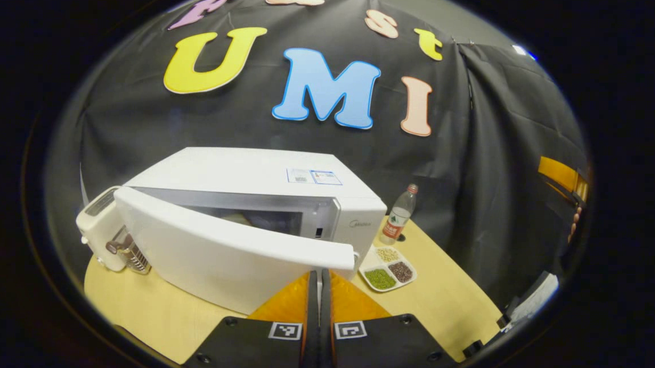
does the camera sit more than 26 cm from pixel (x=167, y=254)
no
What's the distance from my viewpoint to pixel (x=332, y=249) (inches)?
6.1 in
